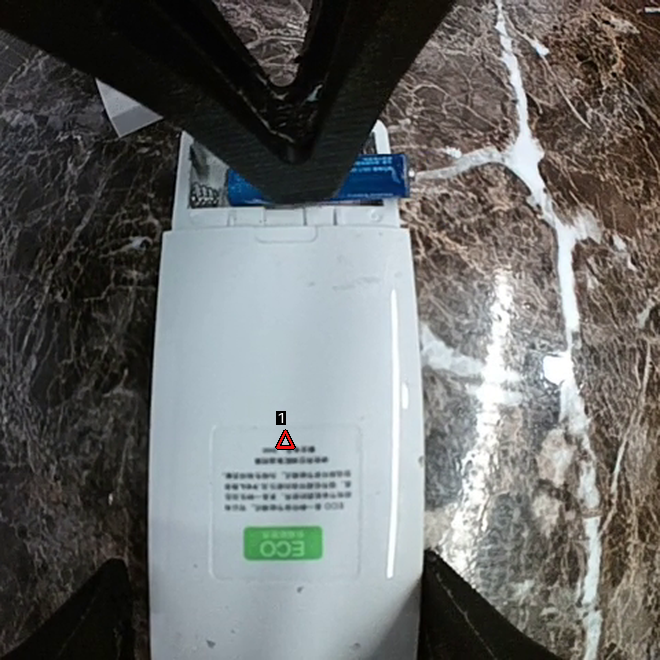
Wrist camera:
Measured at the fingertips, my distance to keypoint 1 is 34 millimetres.
